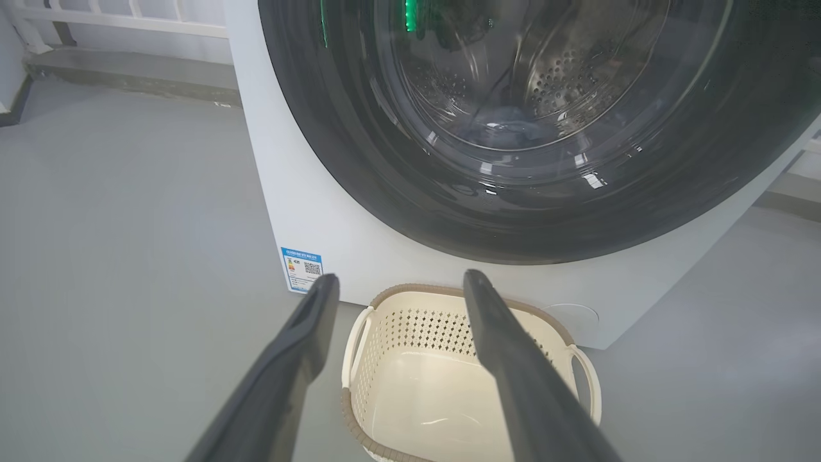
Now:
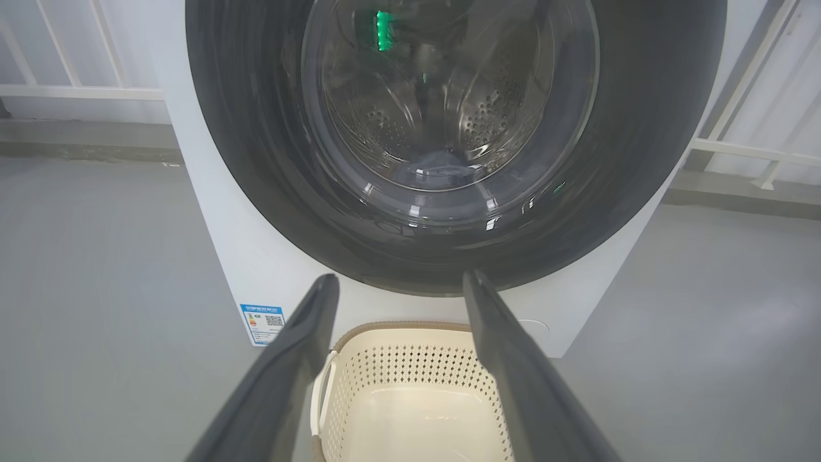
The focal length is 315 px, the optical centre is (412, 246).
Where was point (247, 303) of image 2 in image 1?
[288, 247]
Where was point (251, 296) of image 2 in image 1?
[293, 242]
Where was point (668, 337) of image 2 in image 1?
[722, 345]
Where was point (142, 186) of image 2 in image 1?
[194, 123]
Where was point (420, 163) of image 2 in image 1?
[484, 117]
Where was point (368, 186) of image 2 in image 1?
[431, 136]
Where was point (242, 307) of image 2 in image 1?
[283, 250]
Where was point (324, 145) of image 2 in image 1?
[388, 83]
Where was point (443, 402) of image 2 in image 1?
[472, 375]
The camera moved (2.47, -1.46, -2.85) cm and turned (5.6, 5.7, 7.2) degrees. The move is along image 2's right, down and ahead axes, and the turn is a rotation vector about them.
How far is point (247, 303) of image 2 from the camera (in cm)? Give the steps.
In image 1: (288, 247)
Lens distortion: small
Corrected for the turn = (288, 247) rotated by (-5.6, -5.7, -7.2) degrees = (252, 297)
Parallax in y = 297 - 303 = -6 px, too small to triangulate
Estimated depth ≈ 50.2 cm
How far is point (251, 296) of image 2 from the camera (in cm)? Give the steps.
In image 1: (293, 242)
Lens distortion: small
Corrected for the turn = (293, 242) rotated by (-5.6, -5.7, -7.2) degrees = (257, 291)
Parallax in x = 257 - 251 = 6 px, too small to triangulate
Estimated depth ≈ 49.2 cm
